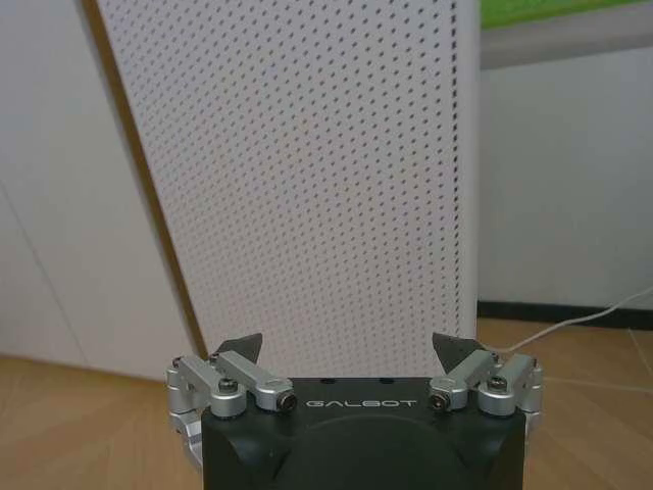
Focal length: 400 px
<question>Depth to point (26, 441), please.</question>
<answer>The camera is 986 mm from point (26, 441).</answer>
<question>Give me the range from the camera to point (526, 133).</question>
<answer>About 935 mm from the camera.</answer>
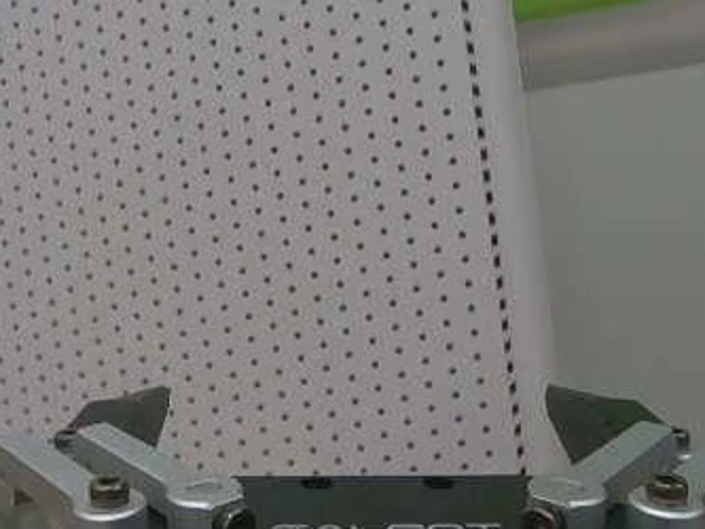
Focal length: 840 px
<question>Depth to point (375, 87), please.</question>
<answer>The camera is 546 mm from point (375, 87).</answer>
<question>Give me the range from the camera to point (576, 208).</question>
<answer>About 1033 mm from the camera.</answer>
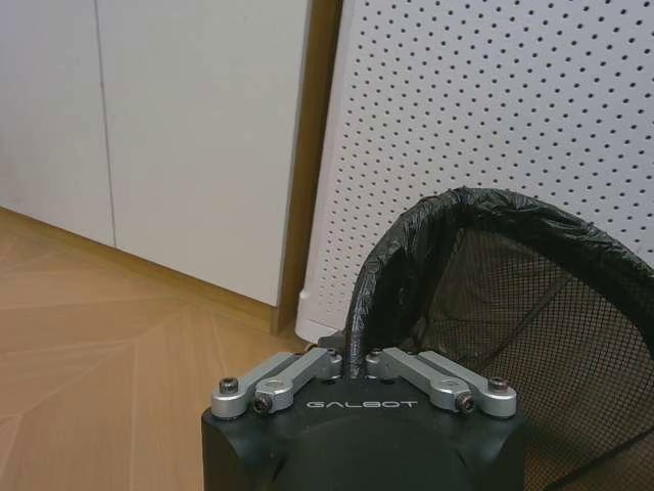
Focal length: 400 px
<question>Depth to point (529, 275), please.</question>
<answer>The camera is 263 mm from point (529, 275).</answer>
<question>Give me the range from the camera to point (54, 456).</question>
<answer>About 511 mm from the camera.</answer>
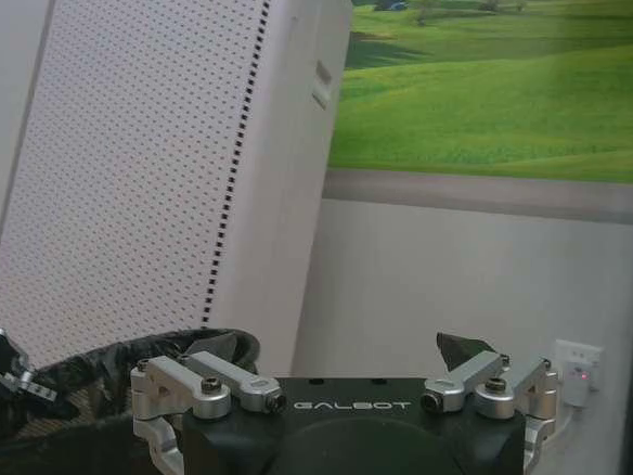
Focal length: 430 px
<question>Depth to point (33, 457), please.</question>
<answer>The camera is 231 mm from point (33, 457).</answer>
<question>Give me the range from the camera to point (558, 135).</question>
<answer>About 931 mm from the camera.</answer>
